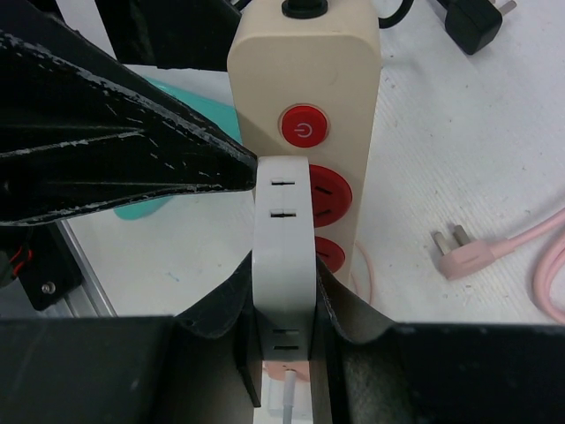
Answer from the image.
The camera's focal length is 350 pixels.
Query: The table at (441,132) — depth? Tell me briefly.
Result: Its depth is about 27 cm.
Query: What's the camera's distance to the point at (180,237)? Tell me briefly.
Result: Somewhere near 34 cm.
Query: Where along the depth axis is the point at (283,333), counting from the camera? Tell me briefly.
Result: Maybe 10 cm.
Query: Of the two, the white plug at (282,221) and the point at (451,177), which is closest to the camera? Tell me briefly.
Result: It looks like the white plug at (282,221) is nearer.
Query: Tell me the distance from the viewpoint to the socket strip at (305,71). Tell me briefly.
Result: Its depth is about 10 cm.
